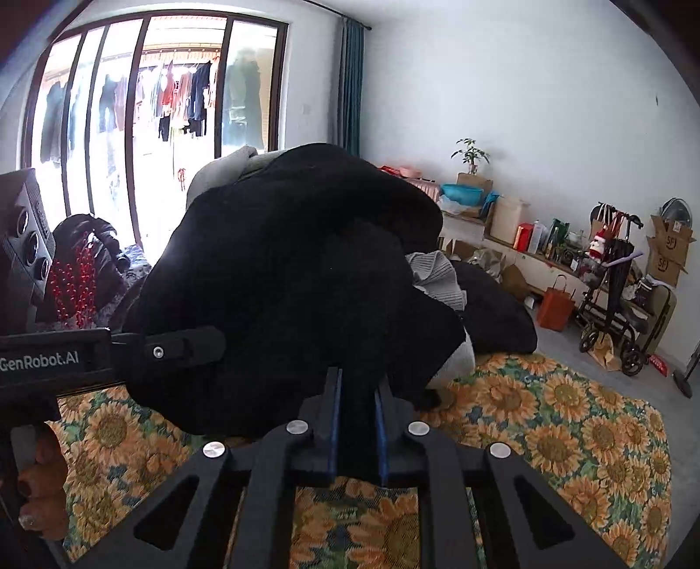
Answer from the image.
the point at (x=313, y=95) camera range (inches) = 78.1
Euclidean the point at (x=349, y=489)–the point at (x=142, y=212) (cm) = 240.3
